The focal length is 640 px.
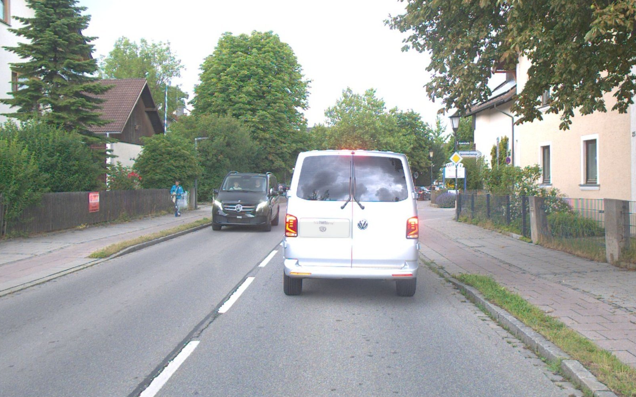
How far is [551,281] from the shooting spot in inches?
379

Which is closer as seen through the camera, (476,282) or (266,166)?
(476,282)

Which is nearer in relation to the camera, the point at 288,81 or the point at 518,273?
the point at 518,273

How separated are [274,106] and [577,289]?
48087mm

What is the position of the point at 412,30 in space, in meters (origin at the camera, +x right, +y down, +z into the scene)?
(1.79, -3.04, 12.09)

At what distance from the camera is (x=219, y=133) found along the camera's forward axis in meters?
42.4

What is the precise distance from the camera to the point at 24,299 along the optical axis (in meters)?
8.84

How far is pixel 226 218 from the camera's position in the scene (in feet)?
70.0

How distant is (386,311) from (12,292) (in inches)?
212

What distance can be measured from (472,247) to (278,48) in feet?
152

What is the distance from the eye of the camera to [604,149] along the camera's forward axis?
1941 cm

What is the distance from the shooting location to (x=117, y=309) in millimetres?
8101

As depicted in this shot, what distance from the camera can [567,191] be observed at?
72.5 ft

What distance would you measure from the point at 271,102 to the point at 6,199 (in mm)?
41287

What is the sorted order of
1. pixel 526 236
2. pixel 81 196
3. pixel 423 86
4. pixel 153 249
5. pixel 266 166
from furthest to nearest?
pixel 266 166
pixel 81 196
pixel 526 236
pixel 153 249
pixel 423 86

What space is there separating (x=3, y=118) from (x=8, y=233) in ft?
33.9

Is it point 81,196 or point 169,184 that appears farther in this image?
point 169,184

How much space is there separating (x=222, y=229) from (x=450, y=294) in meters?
13.9

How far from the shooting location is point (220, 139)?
42.3 m

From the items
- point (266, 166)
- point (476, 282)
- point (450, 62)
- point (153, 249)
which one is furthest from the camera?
point (266, 166)

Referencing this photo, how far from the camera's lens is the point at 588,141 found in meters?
20.7

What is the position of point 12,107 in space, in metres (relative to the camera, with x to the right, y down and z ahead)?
(-9.98, -2.83, 21.43)

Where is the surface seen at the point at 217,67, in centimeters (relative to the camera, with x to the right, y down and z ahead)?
(-867, -1081, 5582)
